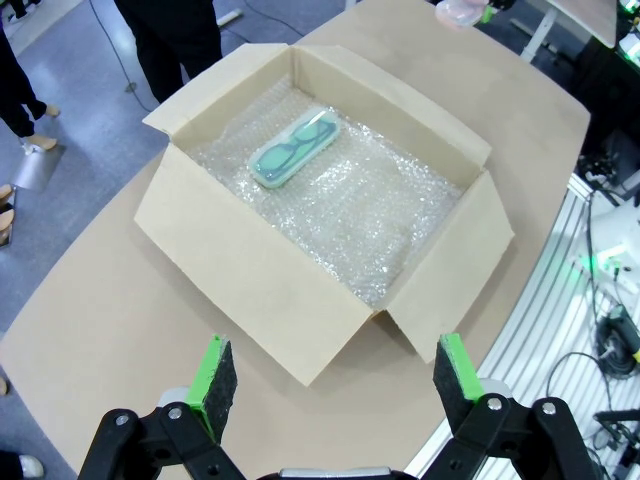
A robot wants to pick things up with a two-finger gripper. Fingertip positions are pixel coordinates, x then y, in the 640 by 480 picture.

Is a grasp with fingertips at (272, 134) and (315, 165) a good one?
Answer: Yes

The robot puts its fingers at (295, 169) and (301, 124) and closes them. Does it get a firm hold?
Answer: No

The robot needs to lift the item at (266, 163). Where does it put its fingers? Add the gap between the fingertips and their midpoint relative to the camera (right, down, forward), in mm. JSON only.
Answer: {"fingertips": [[275, 132], [316, 165]], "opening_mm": 89, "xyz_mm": [-38, -150, 548]}

